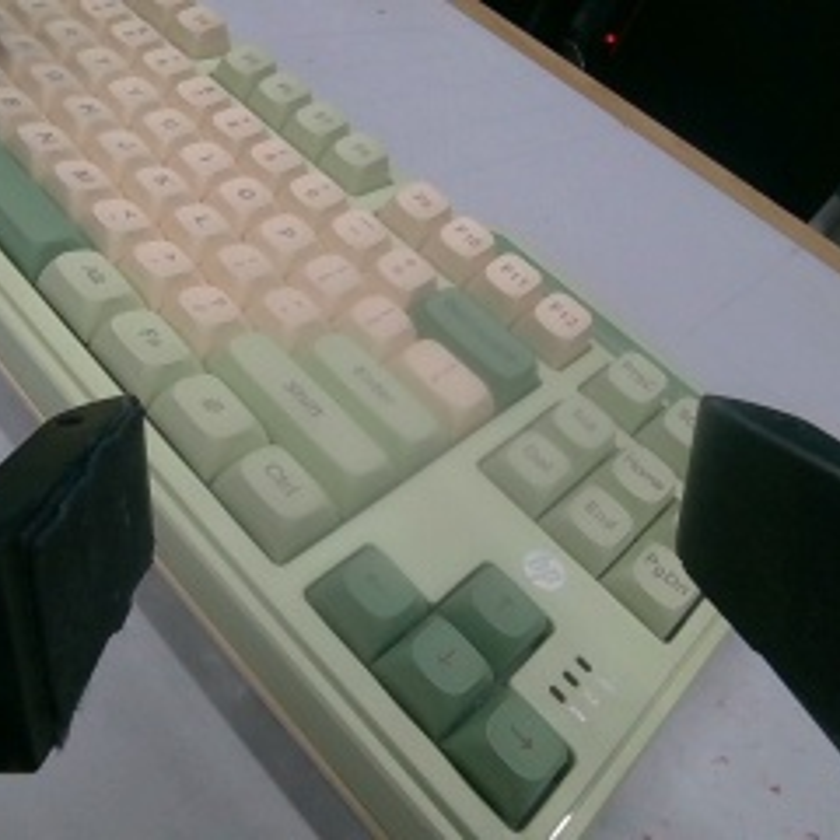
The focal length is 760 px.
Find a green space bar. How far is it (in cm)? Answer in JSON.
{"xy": [29, 229], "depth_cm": 18.5}
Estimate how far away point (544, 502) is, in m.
0.179
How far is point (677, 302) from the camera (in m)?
0.323
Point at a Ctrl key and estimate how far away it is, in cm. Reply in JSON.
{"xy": [267, 488], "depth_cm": 15.6}
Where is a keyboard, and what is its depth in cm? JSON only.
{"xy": [190, 253], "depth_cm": 20.2}
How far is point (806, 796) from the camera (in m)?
0.182
